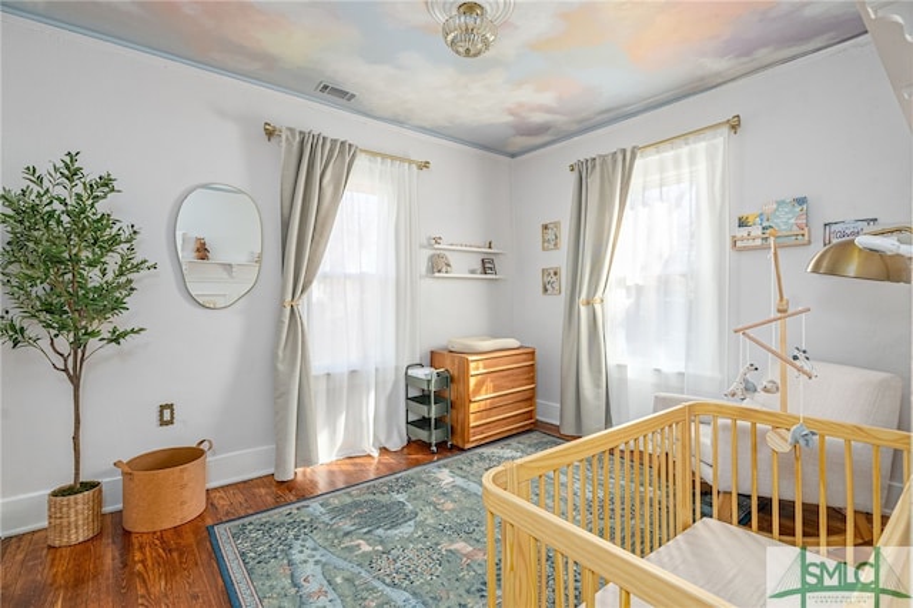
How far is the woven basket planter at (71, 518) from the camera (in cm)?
199.8
